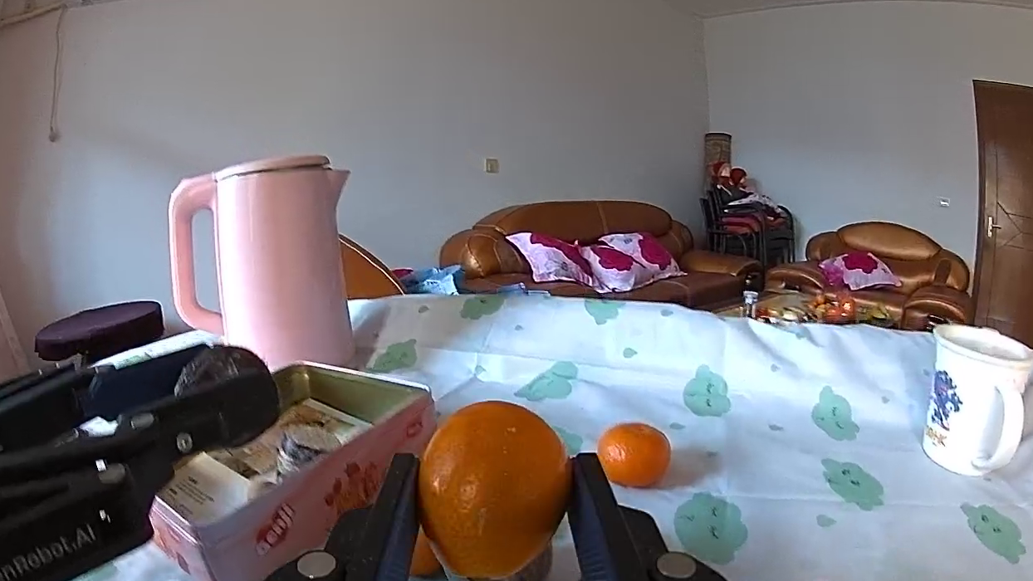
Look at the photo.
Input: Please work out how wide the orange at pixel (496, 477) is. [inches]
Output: Something like 1.3 inches.
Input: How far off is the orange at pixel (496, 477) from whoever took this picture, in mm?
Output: I'd say 102 millimetres.
